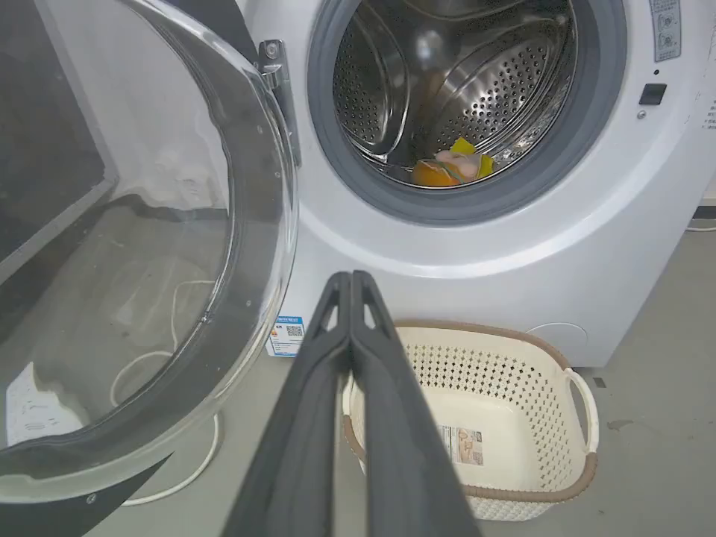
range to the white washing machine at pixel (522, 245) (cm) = 51.2
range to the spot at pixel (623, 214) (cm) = 45.0
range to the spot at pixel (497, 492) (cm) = 39.1
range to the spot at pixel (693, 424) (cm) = 58.3
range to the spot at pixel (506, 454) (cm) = 56.5
